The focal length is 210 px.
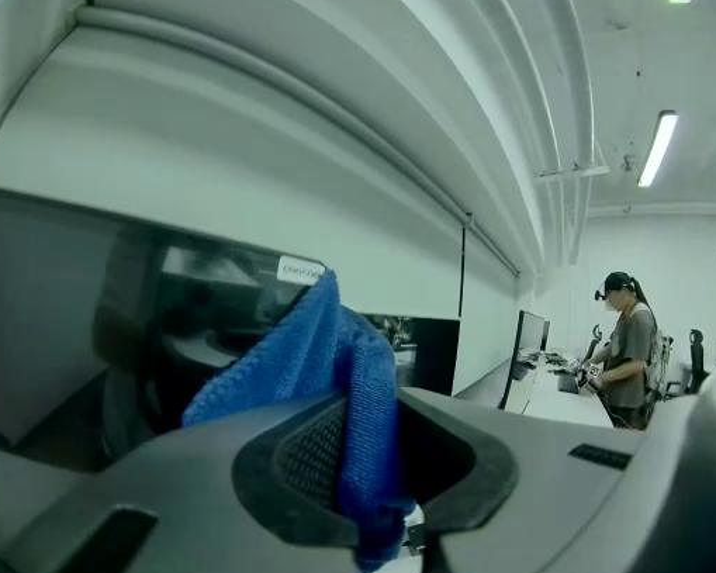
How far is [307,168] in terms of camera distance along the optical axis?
522 mm

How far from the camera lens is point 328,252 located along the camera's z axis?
0.573 m

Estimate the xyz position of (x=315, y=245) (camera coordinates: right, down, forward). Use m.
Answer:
(-0.111, -0.107, 0.546)

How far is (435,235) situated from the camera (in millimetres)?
956

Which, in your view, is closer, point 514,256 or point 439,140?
point 439,140

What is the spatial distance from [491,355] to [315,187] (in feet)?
6.244

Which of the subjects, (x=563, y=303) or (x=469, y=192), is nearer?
(x=469, y=192)

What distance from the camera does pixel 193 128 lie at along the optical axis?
1.084ft

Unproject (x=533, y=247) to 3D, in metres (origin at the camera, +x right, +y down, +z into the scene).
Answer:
(1.915, -0.421, 1.880)

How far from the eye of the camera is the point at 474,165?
782mm

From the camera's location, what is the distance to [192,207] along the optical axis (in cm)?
35.4

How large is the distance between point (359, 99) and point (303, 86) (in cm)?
17.5

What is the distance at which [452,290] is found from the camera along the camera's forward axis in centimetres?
107.5

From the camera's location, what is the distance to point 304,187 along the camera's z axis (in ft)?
1.704

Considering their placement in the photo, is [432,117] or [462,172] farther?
[462,172]

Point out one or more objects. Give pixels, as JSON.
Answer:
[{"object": "monitor", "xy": [13, 299]}, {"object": "person", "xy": [629, 348]}, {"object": "cloth", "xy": [322, 383]}]

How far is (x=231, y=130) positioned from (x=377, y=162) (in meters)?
0.491

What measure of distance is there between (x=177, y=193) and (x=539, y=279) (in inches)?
159.52
